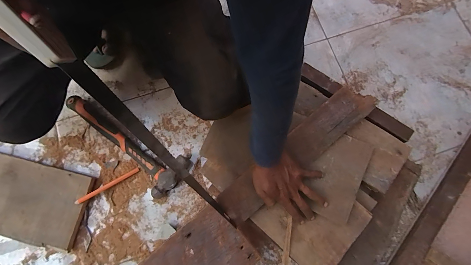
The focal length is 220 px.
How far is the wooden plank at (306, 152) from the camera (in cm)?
48.1
